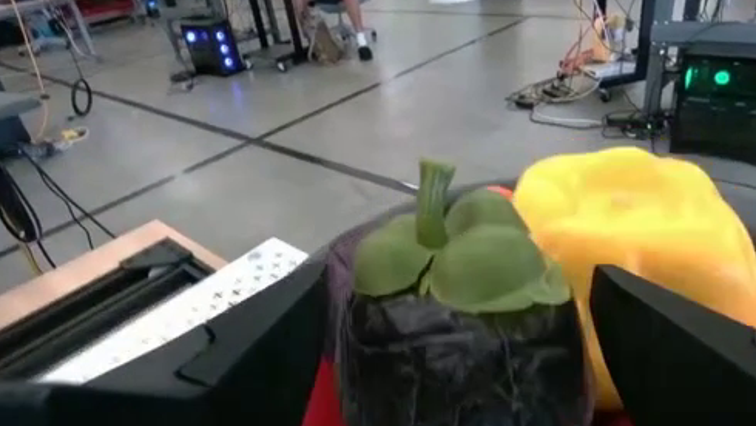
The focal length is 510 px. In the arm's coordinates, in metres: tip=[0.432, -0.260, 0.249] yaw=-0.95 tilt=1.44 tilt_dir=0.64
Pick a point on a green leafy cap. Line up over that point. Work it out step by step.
Green leafy cap: at (488, 269)
Spot straight below the gripper: (463, 284)
Gap right in the picture ≈ 0.005 m
Gap up in the picture ≈ -0.010 m (measured parallel to the ground, though from here the point appears above the landing spot)
Picture right, in the arm's axes = (cos(yaw), sin(yaw)) = (cos(-0.95), sin(-0.95)) = (0.582, -0.813)
Picture up, in the arm's axes = (-sin(yaw), cos(yaw)) = (0.813, 0.582)
Move = gap right × picture right + gap up × picture up = 0.005 × (0.582, -0.813) + (-0.010) × (0.813, 0.582) = (-0.005, -0.010) m
Target = tip + move = (0.432, -0.260) + (-0.005, -0.010) = (0.427, -0.270) m
Distance to move = √((-0.005)² + (-0.010)²) = 0.011 m
Lined up before the move (within 0.02 m)? 0.011 < 0.02, so yes
